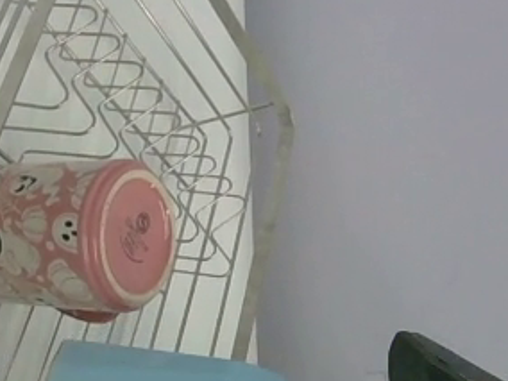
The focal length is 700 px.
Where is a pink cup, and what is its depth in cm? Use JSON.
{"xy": [63, 235], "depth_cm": 36.4}
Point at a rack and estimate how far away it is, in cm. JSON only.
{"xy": [59, 77], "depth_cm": 54.7}
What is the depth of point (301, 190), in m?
0.874
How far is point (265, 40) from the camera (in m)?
0.887
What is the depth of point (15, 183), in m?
0.388
